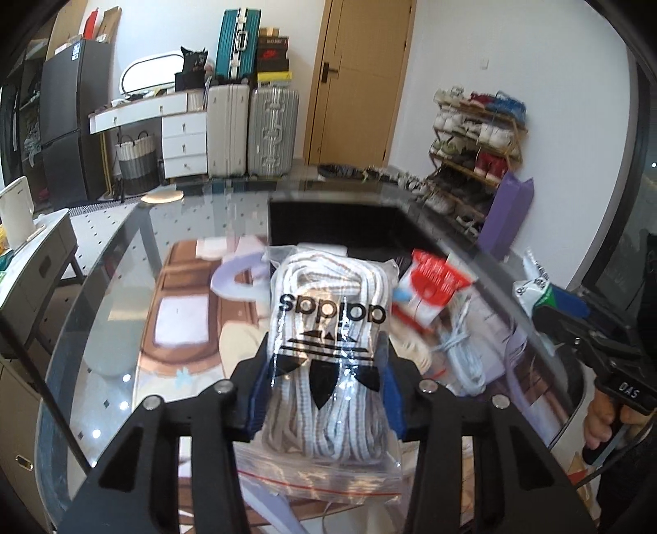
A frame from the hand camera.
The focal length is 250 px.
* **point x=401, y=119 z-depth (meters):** 2.20
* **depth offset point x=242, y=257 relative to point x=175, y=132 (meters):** -1.05
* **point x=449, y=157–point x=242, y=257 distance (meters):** 1.71
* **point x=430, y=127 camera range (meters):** 1.88
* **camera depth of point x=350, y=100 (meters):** 2.02
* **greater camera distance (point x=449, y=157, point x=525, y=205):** point x=449, y=157
